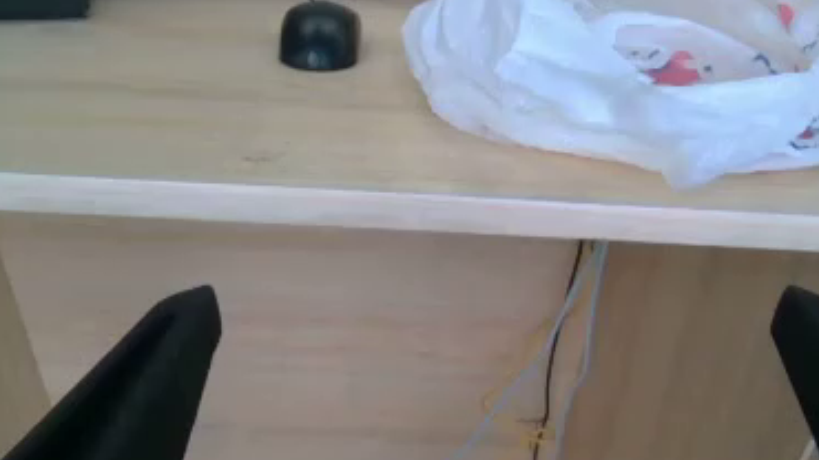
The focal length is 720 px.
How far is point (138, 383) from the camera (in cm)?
10.2
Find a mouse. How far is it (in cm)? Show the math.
Location: (319, 23)
Endpoints: (282, 35), (359, 35)
Apparent span = 359 - 282 = 77 px
Physical span ≈ 4.8 cm
Distance = focal length · physical span / apparent span = 720 · 4.8 / 77 = 44.9 cm
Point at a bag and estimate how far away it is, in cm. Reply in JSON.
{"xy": [678, 49], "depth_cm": 43.6}
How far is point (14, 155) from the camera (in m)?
0.343
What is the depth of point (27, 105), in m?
0.382
